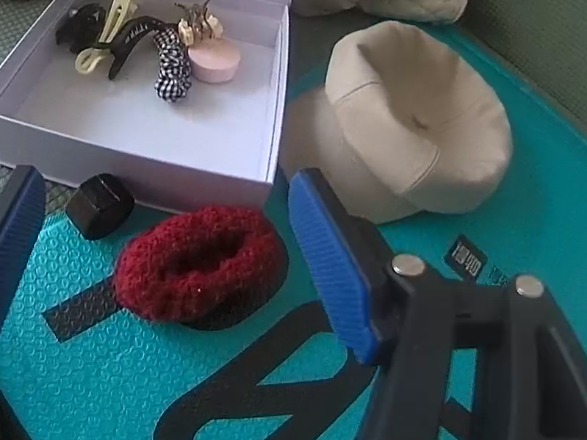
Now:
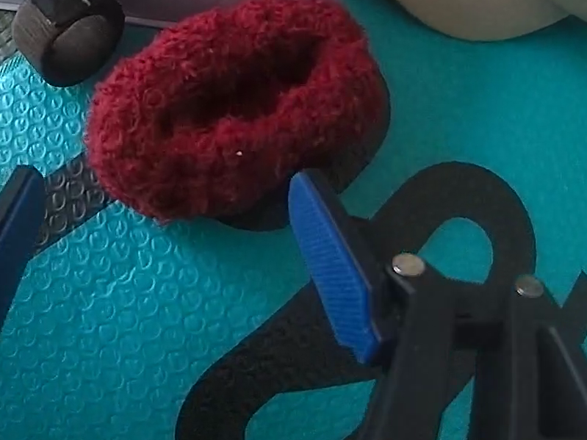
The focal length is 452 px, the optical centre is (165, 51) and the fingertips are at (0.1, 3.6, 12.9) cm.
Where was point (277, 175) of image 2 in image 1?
[216, 301]
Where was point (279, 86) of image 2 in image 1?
[221, 257]
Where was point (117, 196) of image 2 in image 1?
[127, 306]
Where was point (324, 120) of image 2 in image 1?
[242, 276]
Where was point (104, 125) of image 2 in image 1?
[130, 271]
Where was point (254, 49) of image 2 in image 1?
[210, 237]
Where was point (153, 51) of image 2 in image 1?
[157, 234]
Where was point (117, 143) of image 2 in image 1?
[138, 281]
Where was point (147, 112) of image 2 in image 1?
[154, 266]
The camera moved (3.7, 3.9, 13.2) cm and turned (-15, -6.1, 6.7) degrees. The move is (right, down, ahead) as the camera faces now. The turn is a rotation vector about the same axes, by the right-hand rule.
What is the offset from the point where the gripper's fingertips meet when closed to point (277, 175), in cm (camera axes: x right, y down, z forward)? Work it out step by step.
In image 1: (216, 301)
Lens distortion: too large to triangulate
Estimated depth ≈ 12.9 cm
Right of the camera ≈ 3.4 cm
Down from the camera ≈ 3.7 cm
From the fingertips = (right, down, depth) − fingertips = (3.4, 3.7, 12.9) − (0.1, 3.6, 12.9) = (3.3, 0.1, 0.0) cm
Is that point where the fingertips would close? maybe
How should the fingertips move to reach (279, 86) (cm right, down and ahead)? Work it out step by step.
In image 1: (221, 257)
Lens distortion: too large to triangulate
Estimated depth ≈ 14.6 cm
Right of the camera = (x − centre x) × depth / focal length = (279 − 165) × 14.6 / 452 = 3.7 cm
Down from the camera = (y − centre y) × depth / focal length = (86 − 51) × 14.6 / 452 = 1.1 cm
From the fingertips = (right, down, depth) − fingertips = (3.7, 1.1, 14.6) − (0.1, 3.6, 12.9) = (3.6, -2.5, 1.7) cm
Is that point where the fingertips would close? no
